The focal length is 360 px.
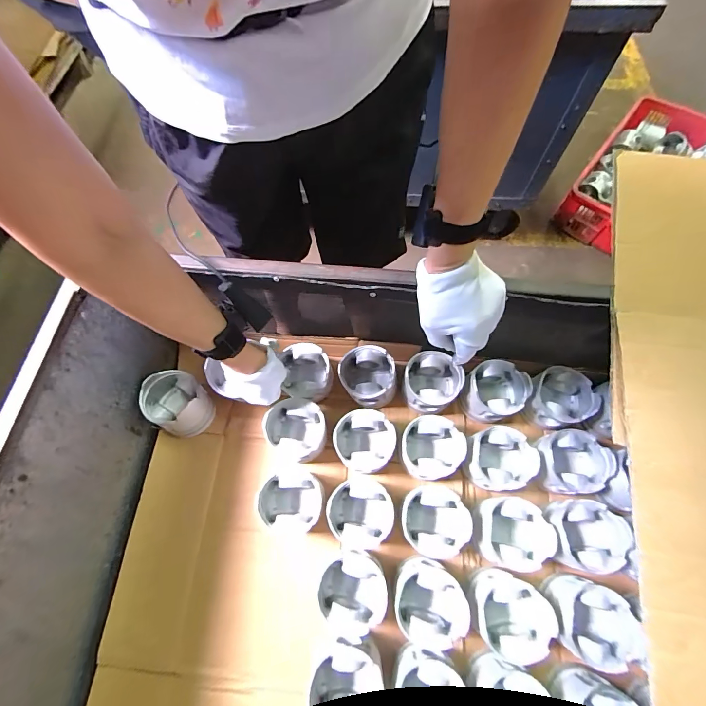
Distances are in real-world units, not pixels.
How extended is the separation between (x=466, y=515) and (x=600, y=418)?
0.919 feet

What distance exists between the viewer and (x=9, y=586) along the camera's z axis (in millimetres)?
393

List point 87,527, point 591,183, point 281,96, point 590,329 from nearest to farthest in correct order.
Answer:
1. point 281,96
2. point 87,527
3. point 590,329
4. point 591,183

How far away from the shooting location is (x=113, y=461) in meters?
0.529

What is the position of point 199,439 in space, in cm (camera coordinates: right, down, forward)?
(-26.8, 15.2, 62.3)

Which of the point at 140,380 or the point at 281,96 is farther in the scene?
the point at 140,380

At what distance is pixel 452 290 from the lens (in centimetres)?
40.2

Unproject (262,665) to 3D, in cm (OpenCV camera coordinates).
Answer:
(-11.8, 40.7, 46.3)

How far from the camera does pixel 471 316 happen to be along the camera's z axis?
39.7 centimetres

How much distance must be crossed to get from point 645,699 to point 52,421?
0.832 meters

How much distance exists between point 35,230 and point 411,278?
34.8 centimetres

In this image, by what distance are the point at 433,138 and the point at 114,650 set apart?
0.864 meters

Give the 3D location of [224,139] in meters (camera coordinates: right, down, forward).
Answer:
(-0.128, -0.212, 0.353)

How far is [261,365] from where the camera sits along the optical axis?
0.479 meters

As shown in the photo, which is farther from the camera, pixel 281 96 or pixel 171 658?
pixel 171 658

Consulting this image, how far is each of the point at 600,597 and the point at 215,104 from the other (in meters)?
0.732

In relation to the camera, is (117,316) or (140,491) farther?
(140,491)

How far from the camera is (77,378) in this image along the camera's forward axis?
463mm

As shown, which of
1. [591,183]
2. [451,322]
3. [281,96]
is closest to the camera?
[281,96]

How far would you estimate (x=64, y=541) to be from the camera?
1.498 ft

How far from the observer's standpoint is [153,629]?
0.513 meters

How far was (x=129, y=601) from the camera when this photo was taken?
52.6cm

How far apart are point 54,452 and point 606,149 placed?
1610mm
